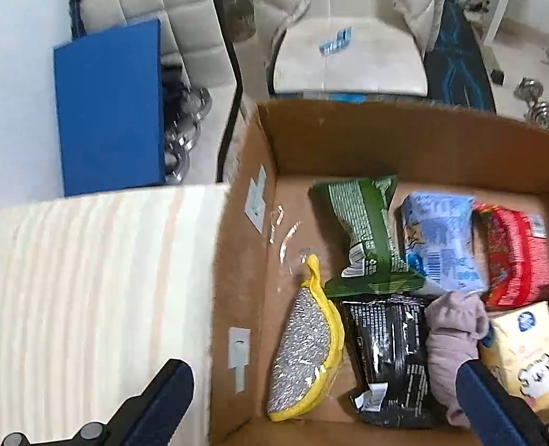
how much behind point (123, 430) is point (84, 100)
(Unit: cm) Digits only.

62.2

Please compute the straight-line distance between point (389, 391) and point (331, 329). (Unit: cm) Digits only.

7.5

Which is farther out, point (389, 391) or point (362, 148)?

point (362, 148)

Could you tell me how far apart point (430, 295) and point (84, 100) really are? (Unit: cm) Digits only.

85.0

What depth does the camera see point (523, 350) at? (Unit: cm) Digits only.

20.5

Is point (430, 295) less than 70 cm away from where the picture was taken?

Yes.

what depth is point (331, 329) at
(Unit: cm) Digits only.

26.1

